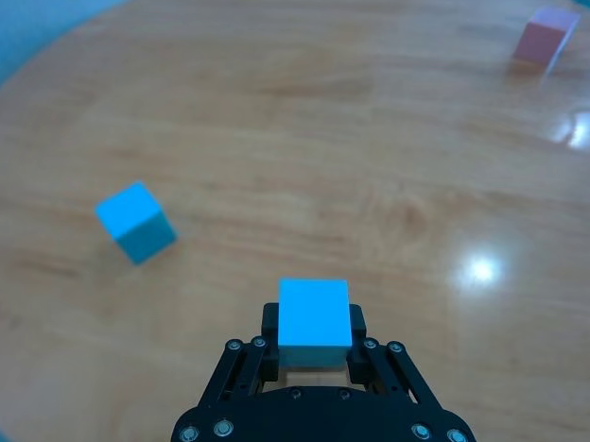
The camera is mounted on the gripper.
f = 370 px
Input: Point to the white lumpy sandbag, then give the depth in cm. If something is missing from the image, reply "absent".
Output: absent
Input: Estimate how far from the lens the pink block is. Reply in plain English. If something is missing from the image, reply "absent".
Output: The distance between the lens and the pink block is 30.2 centimeters.
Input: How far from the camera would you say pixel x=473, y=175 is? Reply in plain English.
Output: In camera coordinates, pixel x=473, y=175 has a depth of 25.0 centimeters.
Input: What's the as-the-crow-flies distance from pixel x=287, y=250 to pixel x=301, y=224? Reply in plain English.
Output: Pixel x=287, y=250 and pixel x=301, y=224 are 2.1 centimeters apart.
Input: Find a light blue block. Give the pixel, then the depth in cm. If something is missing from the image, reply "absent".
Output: x=314, y=319, 14.6 centimeters
